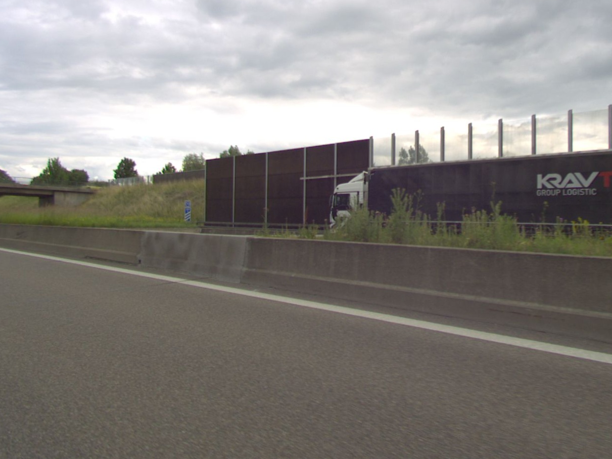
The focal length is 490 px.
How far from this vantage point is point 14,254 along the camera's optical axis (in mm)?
18619

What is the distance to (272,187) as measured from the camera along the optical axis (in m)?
43.1

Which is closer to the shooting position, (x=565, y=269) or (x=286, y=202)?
(x=565, y=269)

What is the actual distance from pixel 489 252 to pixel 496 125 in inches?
931

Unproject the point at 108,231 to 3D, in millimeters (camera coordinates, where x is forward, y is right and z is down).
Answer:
(15354, -5748, 39)

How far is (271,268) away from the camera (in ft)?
31.4

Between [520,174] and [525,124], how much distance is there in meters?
8.97

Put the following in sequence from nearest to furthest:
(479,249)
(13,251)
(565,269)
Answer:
(565,269) < (479,249) < (13,251)

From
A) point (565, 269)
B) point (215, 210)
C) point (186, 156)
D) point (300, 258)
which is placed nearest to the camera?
point (565, 269)

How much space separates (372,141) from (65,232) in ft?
73.4

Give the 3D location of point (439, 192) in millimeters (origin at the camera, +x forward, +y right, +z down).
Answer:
(21926, 6080, -1633)

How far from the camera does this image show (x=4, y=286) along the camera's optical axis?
10933mm

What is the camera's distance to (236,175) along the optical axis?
47.1 m

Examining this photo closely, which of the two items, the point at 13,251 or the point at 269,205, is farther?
the point at 269,205

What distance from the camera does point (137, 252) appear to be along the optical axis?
45.3 feet

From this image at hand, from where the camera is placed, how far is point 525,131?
1050 inches

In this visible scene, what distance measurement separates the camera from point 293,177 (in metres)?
40.9

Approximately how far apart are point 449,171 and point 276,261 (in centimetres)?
1413

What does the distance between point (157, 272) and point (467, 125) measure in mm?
22411

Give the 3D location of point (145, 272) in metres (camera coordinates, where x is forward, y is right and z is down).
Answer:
(12.61, -3.84, 1.00)

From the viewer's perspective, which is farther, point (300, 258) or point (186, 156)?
point (186, 156)

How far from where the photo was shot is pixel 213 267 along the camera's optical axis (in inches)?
432

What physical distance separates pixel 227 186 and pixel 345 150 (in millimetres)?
15635
